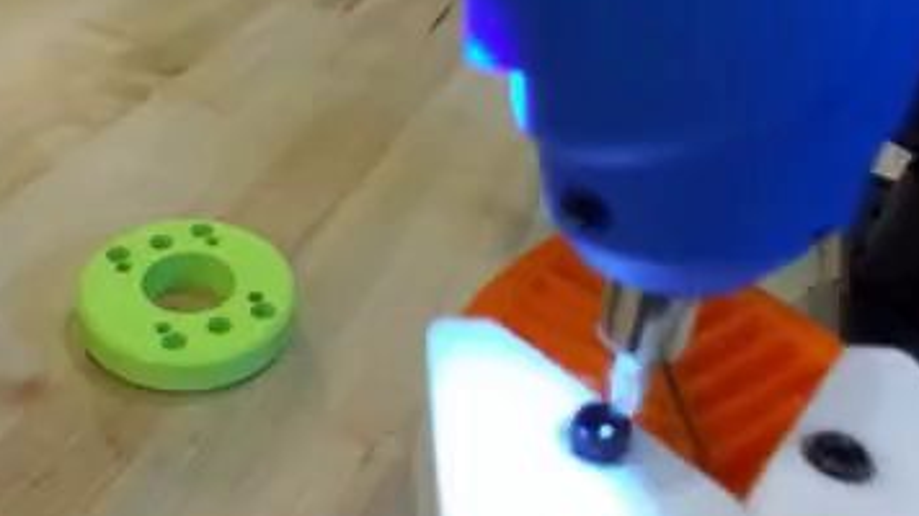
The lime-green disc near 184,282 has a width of 8.4 centimetres.
